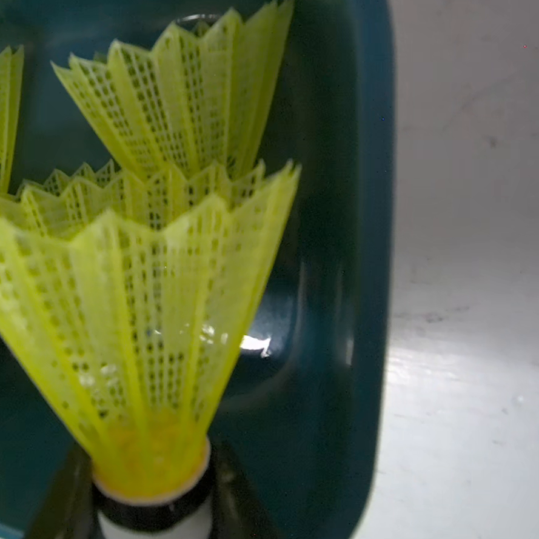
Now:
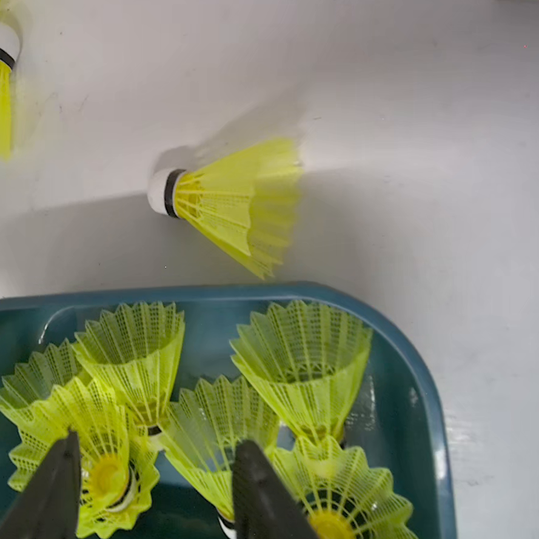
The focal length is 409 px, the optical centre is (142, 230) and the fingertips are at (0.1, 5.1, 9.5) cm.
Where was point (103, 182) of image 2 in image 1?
out of view
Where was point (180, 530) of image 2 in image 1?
[19, 384]
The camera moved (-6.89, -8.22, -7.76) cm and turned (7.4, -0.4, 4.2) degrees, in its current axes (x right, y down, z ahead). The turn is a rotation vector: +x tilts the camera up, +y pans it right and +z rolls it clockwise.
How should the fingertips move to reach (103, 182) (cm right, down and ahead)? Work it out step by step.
Same point in image 1: out of view, so can't triangulate
Estimated depth ≈ 26.0 cm
Right of the camera ≈ -2.4 cm
Down from the camera ≈ -2.9 cm
Offset = (right, down, depth) - fingertips = (-2.4, -2.9, 26.0) - (0.1, 5.1, 9.5) = (-2.5, -8.0, 16.5) cm
Would closing now pinch that exact spot? no
